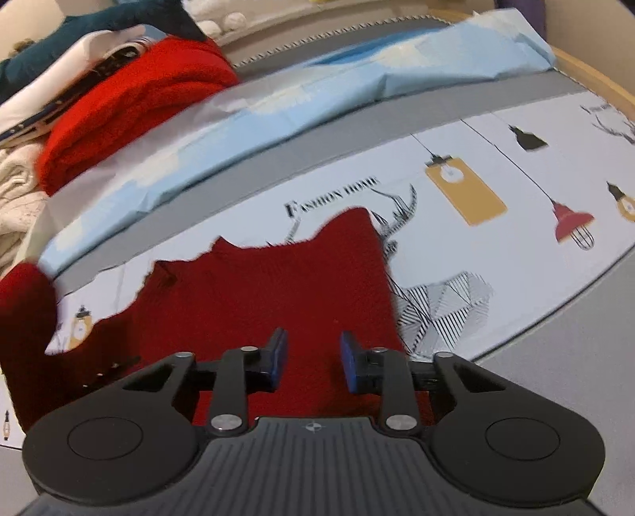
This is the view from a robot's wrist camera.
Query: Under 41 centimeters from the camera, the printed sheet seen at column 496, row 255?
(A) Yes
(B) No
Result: A
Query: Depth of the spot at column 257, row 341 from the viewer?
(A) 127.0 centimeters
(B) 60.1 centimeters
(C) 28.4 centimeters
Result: C
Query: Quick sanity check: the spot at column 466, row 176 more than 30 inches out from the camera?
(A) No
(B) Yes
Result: A
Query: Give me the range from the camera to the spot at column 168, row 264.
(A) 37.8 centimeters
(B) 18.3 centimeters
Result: A
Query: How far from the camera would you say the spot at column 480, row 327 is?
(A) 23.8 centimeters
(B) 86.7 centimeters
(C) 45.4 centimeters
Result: A
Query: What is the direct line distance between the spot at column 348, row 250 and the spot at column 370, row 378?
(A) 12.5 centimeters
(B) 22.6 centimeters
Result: B
